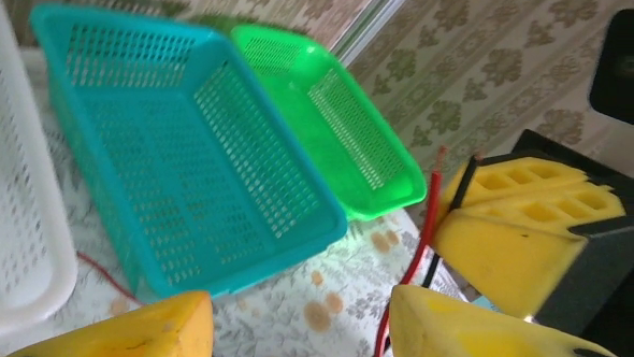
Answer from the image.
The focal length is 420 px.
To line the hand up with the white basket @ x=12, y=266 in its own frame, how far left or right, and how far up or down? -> Move 22.2 centimeters to the left and 14.6 centimeters down.
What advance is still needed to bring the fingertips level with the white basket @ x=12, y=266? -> 18.3 centimeters or so.
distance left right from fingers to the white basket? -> Something like 22.2 centimeters to the left.
